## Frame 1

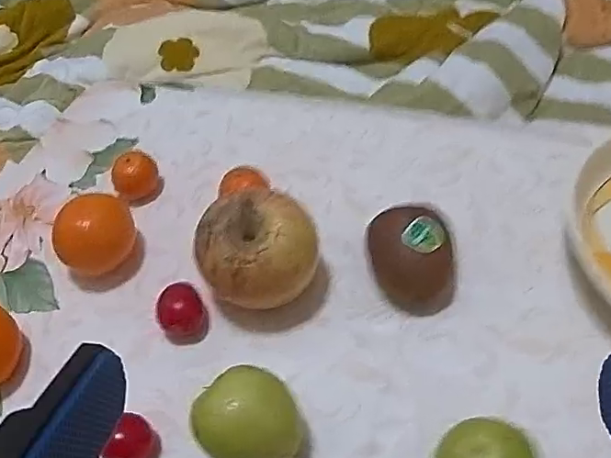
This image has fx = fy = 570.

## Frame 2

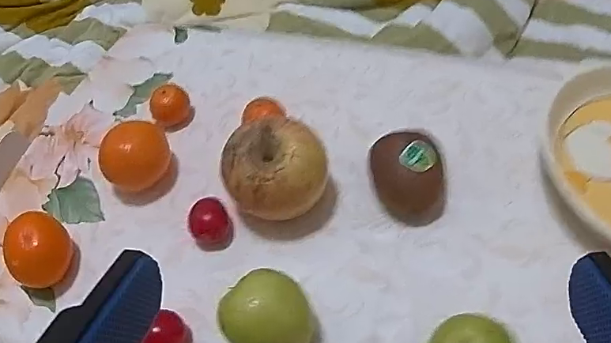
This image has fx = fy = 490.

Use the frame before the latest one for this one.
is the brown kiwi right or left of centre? right
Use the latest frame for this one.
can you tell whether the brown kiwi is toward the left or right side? right
